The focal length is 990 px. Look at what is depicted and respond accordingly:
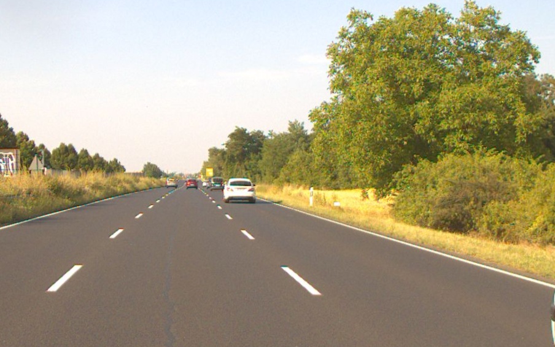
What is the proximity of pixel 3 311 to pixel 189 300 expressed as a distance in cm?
239

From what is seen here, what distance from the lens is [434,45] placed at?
43712 mm

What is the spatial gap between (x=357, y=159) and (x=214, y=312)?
101 feet

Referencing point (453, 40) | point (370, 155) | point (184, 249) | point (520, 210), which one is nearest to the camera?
point (184, 249)

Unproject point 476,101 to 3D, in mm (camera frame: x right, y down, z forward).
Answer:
(8067, -2788, 41158)

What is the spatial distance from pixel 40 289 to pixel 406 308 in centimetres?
490

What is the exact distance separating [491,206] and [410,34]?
1337cm

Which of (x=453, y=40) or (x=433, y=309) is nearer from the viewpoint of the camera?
(x=433, y=309)

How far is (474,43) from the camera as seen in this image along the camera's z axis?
44084mm

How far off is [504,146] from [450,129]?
3.12 m

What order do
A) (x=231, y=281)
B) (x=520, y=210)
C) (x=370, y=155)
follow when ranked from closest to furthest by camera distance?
(x=231, y=281) → (x=520, y=210) → (x=370, y=155)

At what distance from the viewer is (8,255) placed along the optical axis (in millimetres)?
18643

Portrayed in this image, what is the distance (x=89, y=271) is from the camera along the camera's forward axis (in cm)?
1542

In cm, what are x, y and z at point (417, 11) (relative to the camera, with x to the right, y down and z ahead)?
(602, -669, 4351)

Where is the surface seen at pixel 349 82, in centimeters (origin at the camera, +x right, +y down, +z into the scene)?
(306, -370, 4278)

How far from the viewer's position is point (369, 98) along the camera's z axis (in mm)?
40615

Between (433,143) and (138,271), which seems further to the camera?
(433,143)

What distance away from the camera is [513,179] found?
114ft

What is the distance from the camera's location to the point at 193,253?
19257 millimetres

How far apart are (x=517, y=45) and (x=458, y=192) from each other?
12.2 m

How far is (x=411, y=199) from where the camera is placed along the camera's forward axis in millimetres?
35315

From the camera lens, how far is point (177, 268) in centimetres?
1633

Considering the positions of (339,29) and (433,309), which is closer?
(433,309)
